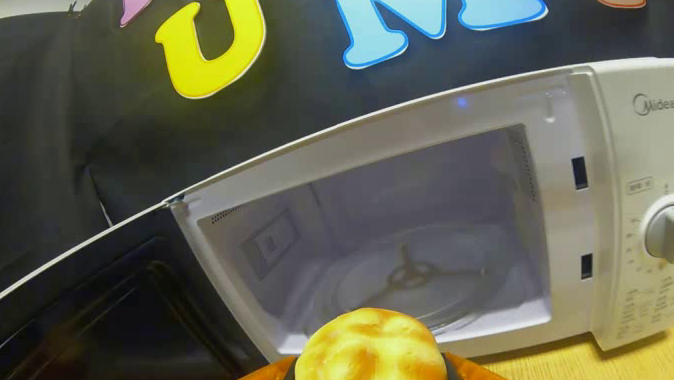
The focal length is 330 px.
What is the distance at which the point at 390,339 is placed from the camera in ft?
0.366

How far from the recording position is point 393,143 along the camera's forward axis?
0.177 meters

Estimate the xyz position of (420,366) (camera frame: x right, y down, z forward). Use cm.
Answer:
(3.0, 7.3, 10.0)

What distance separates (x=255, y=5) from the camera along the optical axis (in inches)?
21.05

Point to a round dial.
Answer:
[667, 231]

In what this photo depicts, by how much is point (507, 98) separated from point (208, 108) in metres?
0.601

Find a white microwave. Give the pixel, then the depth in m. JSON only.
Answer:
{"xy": [622, 159], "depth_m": 0.119}

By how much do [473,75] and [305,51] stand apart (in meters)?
0.286

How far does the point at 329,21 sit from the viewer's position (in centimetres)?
50.1

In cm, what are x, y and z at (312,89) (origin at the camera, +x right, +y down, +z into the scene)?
(-4.6, -20.1, 54.6)

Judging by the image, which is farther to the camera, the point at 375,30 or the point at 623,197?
the point at 375,30

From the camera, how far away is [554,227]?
0.545ft

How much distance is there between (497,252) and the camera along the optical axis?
0.982 feet

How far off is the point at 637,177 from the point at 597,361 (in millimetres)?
169

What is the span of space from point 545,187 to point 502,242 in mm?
173

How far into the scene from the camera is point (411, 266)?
338 millimetres

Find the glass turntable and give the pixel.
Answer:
[412, 274]

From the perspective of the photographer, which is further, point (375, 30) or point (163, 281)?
point (375, 30)

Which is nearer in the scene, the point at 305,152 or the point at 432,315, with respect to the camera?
the point at 305,152

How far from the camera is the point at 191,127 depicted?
0.642 metres
